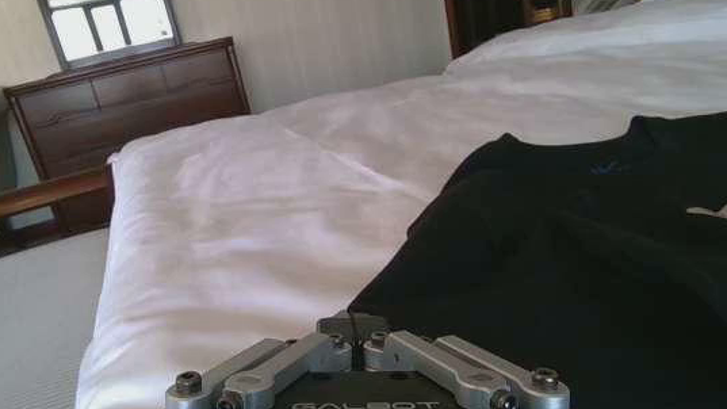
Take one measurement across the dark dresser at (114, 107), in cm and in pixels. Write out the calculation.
True span ≈ 112.3 cm
Edge pixels: (25, 136), (238, 69)
Apparent span = √((238 - 25)² + (136 - 69)²) = 223 px
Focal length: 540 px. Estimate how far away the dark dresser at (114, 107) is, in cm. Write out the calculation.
Distance from the camera = focal length × true span / apparent span = 540 × 112.3 / 223 = 271.9 cm
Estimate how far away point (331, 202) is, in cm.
55.0
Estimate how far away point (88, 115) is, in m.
2.702
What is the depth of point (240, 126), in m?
1.176
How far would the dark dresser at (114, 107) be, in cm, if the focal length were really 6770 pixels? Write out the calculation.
Distance from the camera = focal length × true span / apparent span = 6770 × 112.3 / 223 = 3409.3 cm
